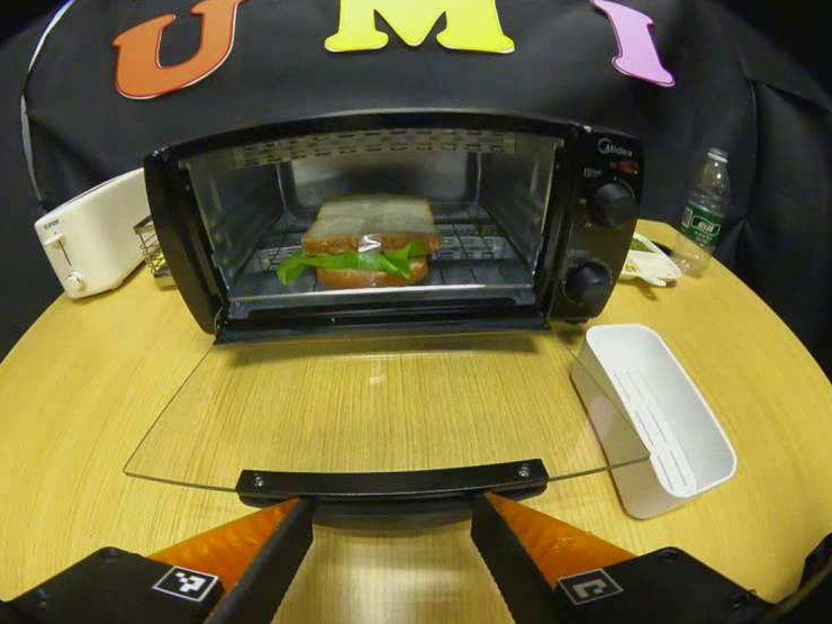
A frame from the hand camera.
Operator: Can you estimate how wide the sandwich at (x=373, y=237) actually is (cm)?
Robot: approx. 10.2 cm
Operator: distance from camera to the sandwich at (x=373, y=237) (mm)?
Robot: approx. 248 mm
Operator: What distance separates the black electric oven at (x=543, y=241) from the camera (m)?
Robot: approx. 0.223 m
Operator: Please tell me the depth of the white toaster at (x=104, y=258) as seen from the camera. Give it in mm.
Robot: approx. 342 mm
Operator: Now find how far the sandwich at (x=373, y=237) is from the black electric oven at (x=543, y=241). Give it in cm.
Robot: approx. 12.0 cm
